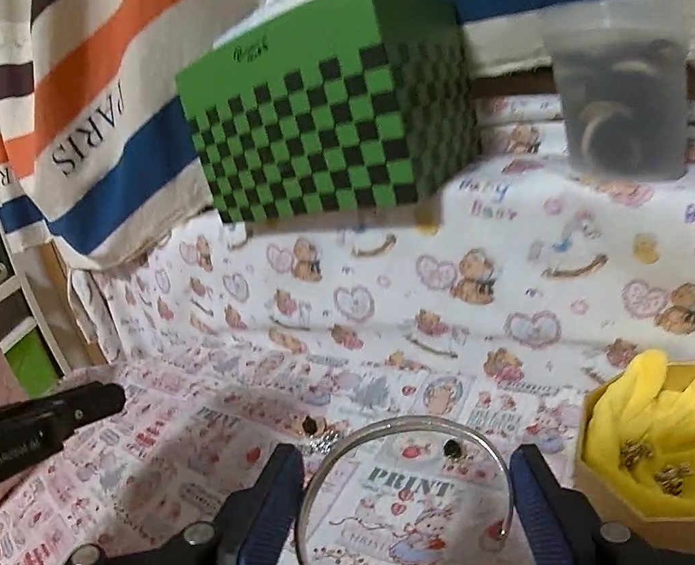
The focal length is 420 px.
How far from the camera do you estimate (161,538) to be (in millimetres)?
215

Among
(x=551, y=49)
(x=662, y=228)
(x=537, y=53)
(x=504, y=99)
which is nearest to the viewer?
(x=662, y=228)

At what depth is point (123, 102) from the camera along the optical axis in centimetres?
34.4

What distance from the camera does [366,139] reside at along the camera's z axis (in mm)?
223

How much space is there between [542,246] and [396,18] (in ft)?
0.508

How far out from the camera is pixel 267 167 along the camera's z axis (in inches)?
10.68

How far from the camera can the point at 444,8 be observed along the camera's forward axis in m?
0.249

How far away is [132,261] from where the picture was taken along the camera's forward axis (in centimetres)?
49.4

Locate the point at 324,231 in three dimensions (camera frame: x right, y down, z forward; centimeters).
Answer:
(-1.7, -3.7, 30.1)

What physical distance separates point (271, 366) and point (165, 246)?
0.602 feet

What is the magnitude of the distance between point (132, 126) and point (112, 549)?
0.361 meters

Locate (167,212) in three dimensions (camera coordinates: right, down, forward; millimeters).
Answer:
(-189, -77, 404)

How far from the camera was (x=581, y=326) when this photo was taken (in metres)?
0.225

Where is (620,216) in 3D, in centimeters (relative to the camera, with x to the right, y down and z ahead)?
(14.1, -4.0, 18.5)

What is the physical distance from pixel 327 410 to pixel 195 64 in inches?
10.87

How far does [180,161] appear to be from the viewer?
0.372 m

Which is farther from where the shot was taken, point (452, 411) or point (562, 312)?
point (452, 411)

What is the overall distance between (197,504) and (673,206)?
340 mm

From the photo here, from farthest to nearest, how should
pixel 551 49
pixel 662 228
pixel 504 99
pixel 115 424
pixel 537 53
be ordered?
pixel 115 424, pixel 504 99, pixel 537 53, pixel 551 49, pixel 662 228

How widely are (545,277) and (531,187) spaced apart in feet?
0.179

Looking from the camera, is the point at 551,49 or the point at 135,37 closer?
the point at 551,49

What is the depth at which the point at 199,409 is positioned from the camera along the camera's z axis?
339mm

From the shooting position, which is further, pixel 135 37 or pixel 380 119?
pixel 135 37
